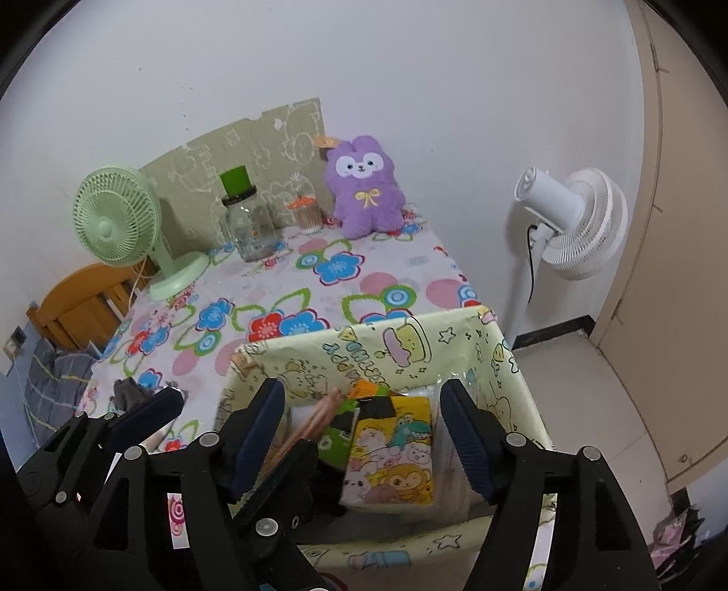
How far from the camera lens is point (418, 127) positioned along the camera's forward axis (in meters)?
0.510

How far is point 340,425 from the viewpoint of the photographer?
0.187m

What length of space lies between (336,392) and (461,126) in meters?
0.616

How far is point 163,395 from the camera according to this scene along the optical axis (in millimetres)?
125

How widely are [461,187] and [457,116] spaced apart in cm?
18.2

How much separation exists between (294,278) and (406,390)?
0.944ft

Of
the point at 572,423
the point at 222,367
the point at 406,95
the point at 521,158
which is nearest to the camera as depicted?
the point at 222,367

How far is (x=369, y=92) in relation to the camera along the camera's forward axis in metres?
0.451

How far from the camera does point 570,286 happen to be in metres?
0.880

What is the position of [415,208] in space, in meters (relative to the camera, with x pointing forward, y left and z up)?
(0.578, -0.117, 0.225)

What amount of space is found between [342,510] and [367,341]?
0.132m

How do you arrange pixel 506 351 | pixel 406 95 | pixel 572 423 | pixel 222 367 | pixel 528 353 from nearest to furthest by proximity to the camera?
pixel 506 351 < pixel 222 367 < pixel 406 95 < pixel 572 423 < pixel 528 353

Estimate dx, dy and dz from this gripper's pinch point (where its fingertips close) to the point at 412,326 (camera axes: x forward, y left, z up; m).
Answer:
(0.065, -0.034, 0.026)

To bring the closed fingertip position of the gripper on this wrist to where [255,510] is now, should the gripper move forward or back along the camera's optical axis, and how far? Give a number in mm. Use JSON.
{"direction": "back", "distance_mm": 65}

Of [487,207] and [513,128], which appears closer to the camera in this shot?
[513,128]

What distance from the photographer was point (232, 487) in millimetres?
60

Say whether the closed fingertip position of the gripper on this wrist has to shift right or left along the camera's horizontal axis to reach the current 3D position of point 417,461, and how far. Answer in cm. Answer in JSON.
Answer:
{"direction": "right", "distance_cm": 2.9}

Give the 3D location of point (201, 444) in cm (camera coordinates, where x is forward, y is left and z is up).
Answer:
(6.8, 4.9, -4.0)

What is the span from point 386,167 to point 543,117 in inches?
18.55

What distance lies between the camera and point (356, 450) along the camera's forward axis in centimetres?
15.0

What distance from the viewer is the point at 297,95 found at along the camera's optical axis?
0.440 meters

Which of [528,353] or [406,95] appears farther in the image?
[528,353]

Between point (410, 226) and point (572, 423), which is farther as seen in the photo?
point (572, 423)

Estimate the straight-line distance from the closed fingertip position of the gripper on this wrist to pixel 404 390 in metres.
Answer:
0.115

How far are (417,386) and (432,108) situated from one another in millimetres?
574

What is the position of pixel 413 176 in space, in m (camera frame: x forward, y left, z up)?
(0.586, -0.119, 0.311)

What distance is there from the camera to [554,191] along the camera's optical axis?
0.448m
